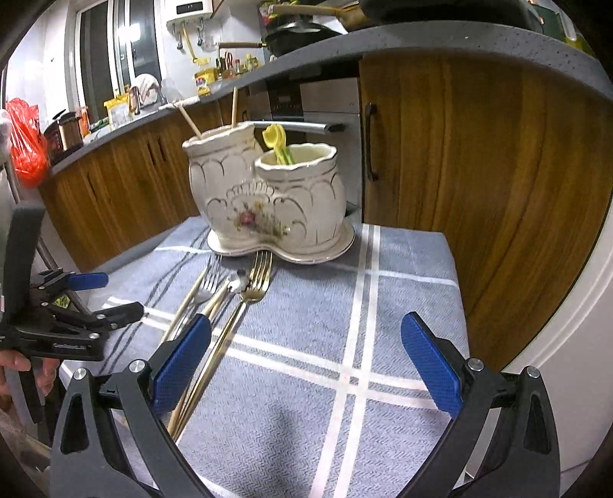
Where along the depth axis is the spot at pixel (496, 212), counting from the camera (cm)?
The depth is 24.2 centimetres.

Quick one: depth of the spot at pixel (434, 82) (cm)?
Somewhere near 22.9 centimetres.

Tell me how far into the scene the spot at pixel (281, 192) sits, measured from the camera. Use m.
About 0.202 metres from the camera.

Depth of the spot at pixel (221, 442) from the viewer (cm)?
Around 12.1 centimetres.

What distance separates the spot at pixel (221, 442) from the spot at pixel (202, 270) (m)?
Looks like 0.206 metres.

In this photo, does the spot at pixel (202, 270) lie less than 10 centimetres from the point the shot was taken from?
no

